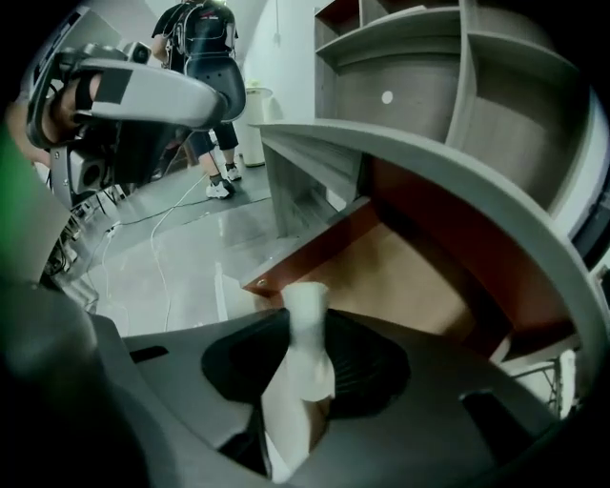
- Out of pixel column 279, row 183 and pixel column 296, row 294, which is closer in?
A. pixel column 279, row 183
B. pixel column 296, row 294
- B
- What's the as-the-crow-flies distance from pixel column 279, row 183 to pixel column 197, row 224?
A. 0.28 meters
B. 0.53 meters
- B
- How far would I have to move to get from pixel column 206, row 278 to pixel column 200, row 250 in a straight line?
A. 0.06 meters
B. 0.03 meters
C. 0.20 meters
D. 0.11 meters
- C
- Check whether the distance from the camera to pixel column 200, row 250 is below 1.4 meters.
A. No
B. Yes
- B
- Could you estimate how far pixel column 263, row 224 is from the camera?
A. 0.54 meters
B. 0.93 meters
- B
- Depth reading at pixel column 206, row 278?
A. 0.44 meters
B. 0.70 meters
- B
